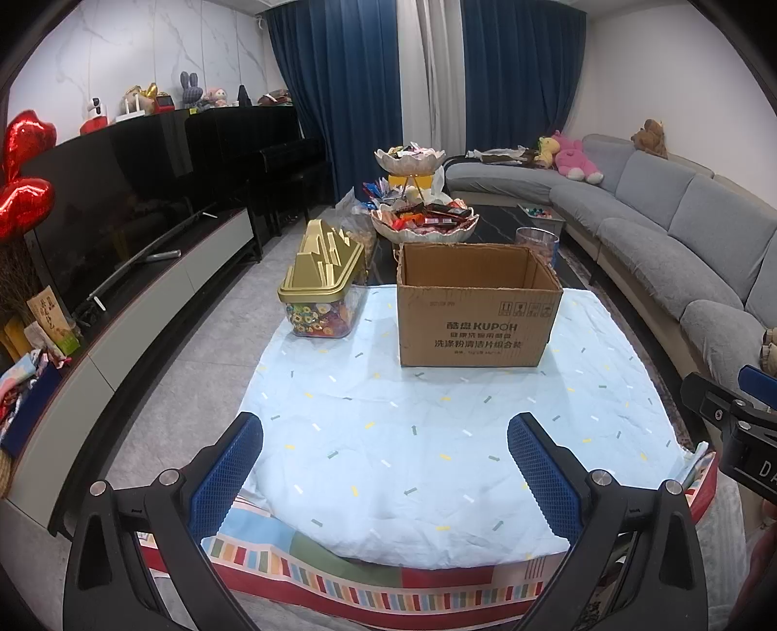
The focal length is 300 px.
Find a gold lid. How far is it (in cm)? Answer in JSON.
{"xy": [322, 272], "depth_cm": 48.7}
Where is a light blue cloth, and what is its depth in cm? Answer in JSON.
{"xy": [392, 456], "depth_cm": 35.7}
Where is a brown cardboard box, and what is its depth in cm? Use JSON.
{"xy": [470, 303], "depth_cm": 38.4}
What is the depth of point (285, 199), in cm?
202.1
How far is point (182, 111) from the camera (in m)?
1.123
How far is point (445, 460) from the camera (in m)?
0.346
